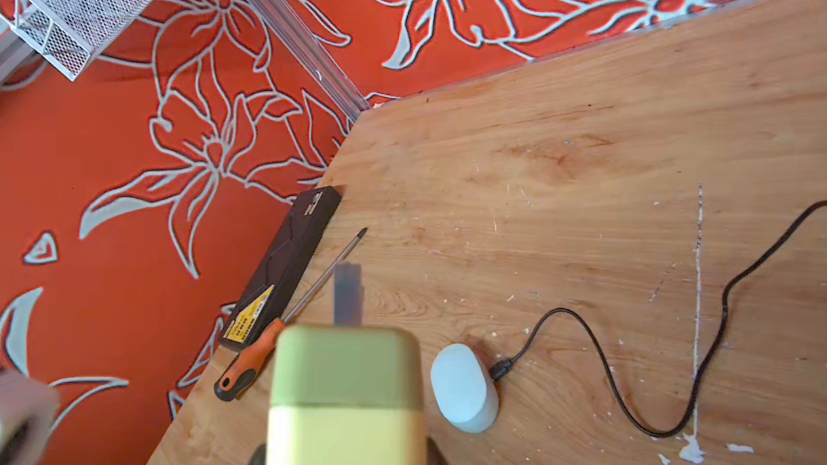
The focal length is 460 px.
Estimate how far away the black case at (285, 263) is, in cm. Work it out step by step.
Actual span ≈ 24.8 cm
Edges: (237, 350), (328, 187)
Span in the image = sqrt((328 - 237)^2 + (350 - 187)^2) = 187 px
Depth = focal length * actual span / span in the image = 460 * 24.8 / 187 = 61.0 cm
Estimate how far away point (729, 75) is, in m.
0.366
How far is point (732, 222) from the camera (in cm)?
29.8
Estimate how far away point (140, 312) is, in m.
0.654
